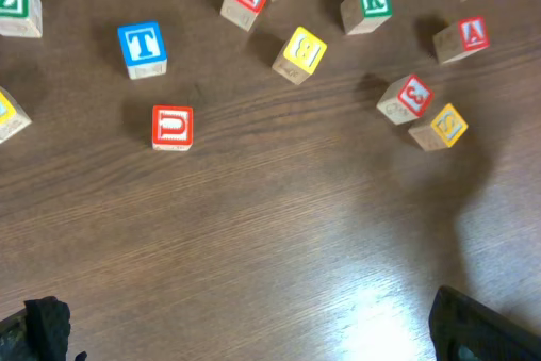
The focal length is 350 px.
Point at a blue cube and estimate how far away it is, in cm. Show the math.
Location: (143, 46)
Endpoints: (123, 55), (163, 45)
Size in pixels = sqrt((163 - 123)**2 + (55 - 45)**2) = 41 px
Actual size ~ 3.1 cm
Distance = focal length * actual size / size in pixels = 350 * 3.1 / 41 = 26.5 cm
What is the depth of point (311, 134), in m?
0.324
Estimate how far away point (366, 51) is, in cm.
34.0
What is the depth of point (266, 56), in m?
0.317
